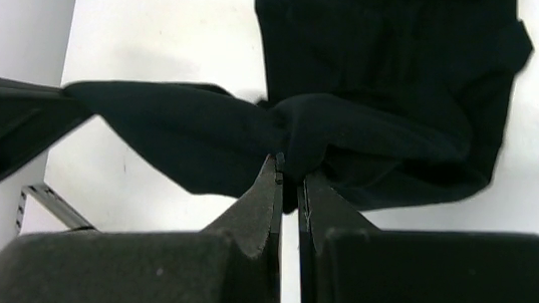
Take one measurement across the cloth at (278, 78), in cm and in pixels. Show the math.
Real size: about 31.3 cm
Opposite edges: (80, 101), (531, 50)
Size in the image = sqrt((531 - 80)^2 + (101 - 50)^2) = 454 px
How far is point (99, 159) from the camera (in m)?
0.627
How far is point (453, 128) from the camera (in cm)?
29.2
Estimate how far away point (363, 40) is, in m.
0.343
